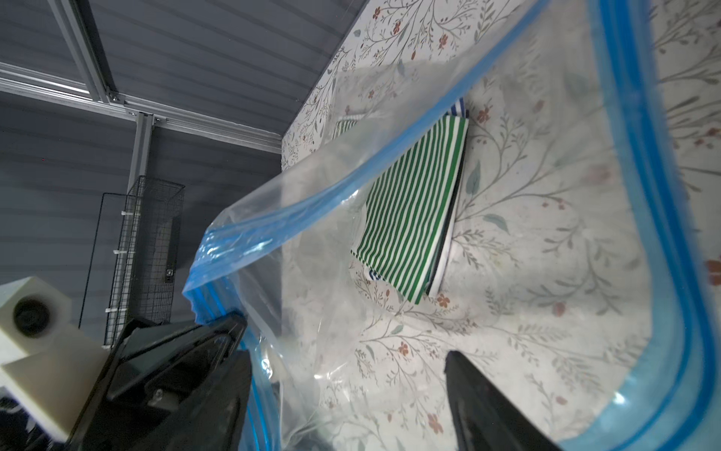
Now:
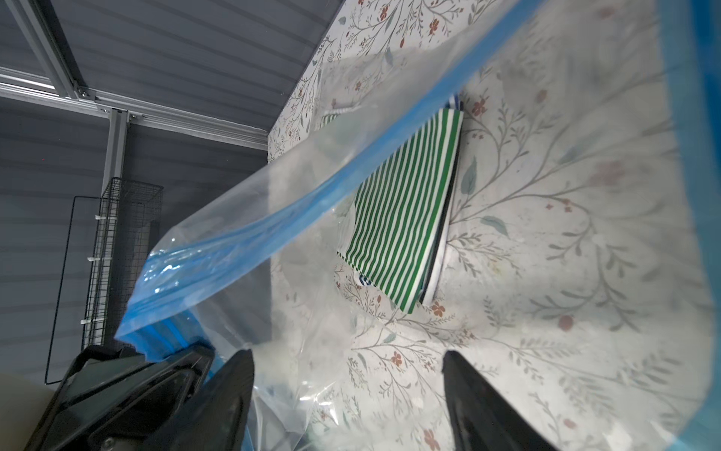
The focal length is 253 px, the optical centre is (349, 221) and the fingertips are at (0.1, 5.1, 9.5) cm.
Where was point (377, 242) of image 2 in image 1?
[387, 238]
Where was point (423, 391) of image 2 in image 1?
[428, 378]
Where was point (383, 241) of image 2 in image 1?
[392, 238]
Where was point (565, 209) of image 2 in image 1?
[559, 207]
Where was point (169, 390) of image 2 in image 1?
[204, 356]
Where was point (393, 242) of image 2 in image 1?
[402, 239]
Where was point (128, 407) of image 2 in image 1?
[174, 365]
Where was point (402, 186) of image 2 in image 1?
[411, 186]
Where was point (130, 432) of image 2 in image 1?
[175, 387]
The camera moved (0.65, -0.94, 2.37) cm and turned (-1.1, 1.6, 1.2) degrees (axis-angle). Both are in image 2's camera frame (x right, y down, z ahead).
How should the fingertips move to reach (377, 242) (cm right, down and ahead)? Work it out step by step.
In image 1: (387, 238)
Lens distortion: small, but non-square pixels can throw off triangulation
Depth by eye ≈ 30.9 cm
Right of the camera ≈ 3.4 cm
Down from the camera ≈ 2.4 cm
Offset = (right, down, depth) − fingertips = (3.4, 2.4, 30.9) − (0.1, 5.1, 9.5) = (3.3, -2.7, 21.4) cm
If I closed now, would that point be between the fingertips? no
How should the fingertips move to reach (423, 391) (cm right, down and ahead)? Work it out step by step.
In image 1: (428, 378)
Lens distortion: small
Corrected for the turn = (428, 378) rotated by (1.1, -1.6, -1.2) degrees = (423, 369)
Shift in y = 369 − 391 = -22 px
Pixels from centre = 369 − 221 = 148 px
Depth = (focal length × move down − pixels from centre × move ahead) / shift = (253 × (-0.94) − 148 × 2.37) / (-22) = (-237.82 − 350.76) / (-22) = -588.58 / (-22) = 26.8 cm
Right of the camera ≈ 7.8 cm
Down from the camera ≈ 16.9 cm
Offset = (right, down, depth) − fingertips = (7.8, 16.9, 26.8) − (0.1, 5.1, 9.5) = (7.7, 11.8, 17.3) cm
If I closed now, would that point be between the fingertips? no
